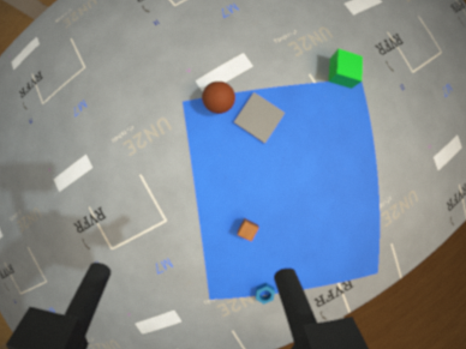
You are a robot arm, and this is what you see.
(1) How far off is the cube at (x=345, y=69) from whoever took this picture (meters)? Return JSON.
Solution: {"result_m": 0.299}
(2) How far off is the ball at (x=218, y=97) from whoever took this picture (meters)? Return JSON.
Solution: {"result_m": 0.299}
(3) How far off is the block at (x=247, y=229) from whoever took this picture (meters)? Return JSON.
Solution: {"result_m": 0.325}
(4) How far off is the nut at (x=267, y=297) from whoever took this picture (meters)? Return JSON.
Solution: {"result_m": 0.342}
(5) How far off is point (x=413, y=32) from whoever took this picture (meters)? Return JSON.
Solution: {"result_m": 0.330}
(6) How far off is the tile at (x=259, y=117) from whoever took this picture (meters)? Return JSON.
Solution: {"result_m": 0.334}
